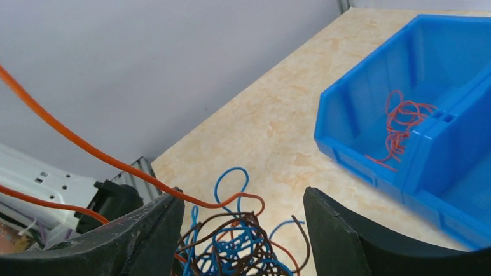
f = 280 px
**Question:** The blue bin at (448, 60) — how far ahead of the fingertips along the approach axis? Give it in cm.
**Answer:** 28.3 cm

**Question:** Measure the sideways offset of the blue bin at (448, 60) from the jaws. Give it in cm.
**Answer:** 29.3 cm to the right

